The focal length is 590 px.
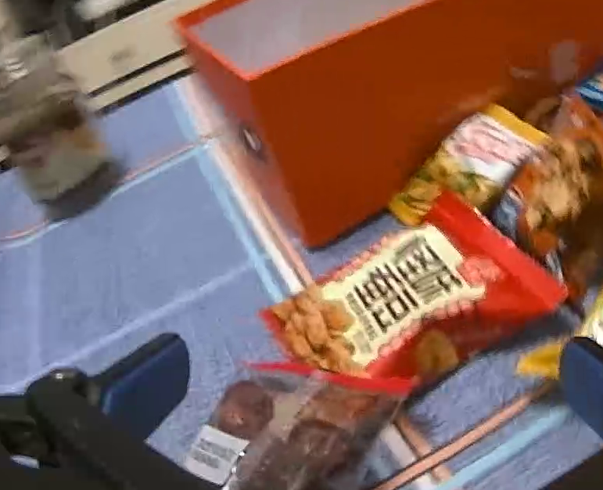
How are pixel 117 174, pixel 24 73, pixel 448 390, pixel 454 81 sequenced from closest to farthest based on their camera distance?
pixel 448 390
pixel 454 81
pixel 24 73
pixel 117 174

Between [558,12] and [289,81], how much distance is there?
0.17 meters

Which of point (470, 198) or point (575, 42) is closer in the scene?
point (470, 198)

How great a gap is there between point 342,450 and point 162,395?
8.5 cm

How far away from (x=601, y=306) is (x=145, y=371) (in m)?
0.15

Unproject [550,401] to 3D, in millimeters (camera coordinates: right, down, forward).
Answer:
(94, 62, 204)

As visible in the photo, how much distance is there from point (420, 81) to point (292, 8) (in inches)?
6.54

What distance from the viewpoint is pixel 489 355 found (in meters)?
0.23

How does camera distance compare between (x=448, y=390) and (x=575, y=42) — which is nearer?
(x=448, y=390)

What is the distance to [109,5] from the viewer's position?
1.42 m

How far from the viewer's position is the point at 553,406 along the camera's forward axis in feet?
0.66

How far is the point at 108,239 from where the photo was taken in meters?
0.39

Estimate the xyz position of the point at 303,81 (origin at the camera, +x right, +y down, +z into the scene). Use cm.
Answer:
(0.0, -7.4, 25.6)

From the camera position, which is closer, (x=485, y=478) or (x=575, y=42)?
(x=485, y=478)

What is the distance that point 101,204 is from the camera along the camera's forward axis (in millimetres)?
430

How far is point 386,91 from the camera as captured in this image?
276 millimetres

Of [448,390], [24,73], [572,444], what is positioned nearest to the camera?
[572,444]

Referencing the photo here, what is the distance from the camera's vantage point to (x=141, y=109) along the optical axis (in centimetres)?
53.7

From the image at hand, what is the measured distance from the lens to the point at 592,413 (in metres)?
0.11

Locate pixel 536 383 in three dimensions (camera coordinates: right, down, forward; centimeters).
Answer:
(9.1, 5.6, 21.2)

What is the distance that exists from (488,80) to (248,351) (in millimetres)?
190

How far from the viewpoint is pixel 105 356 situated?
0.30 m

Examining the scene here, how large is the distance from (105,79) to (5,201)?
1.11 metres
